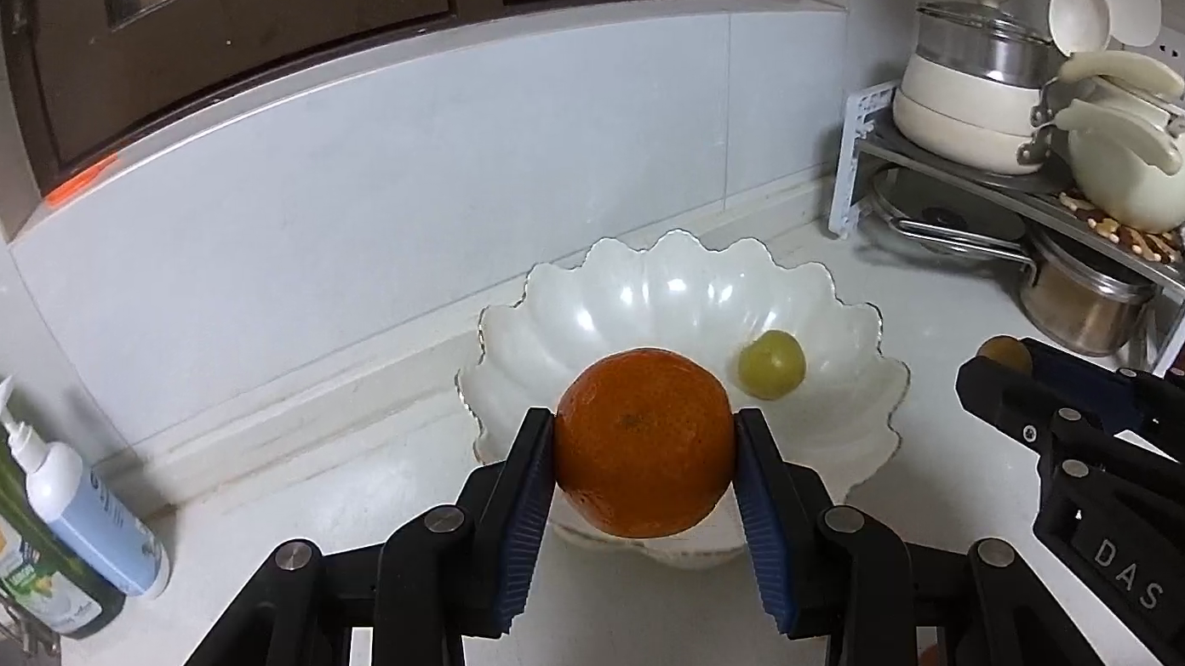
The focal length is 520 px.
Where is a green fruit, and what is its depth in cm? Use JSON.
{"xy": [774, 361], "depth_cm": 34.6}
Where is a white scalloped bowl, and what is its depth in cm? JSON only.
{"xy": [689, 298], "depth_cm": 43.0}
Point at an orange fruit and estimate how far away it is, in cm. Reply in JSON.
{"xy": [646, 422], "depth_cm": 10.4}
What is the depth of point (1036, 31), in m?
0.336
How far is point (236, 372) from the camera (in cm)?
29.1
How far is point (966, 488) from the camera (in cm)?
29.5
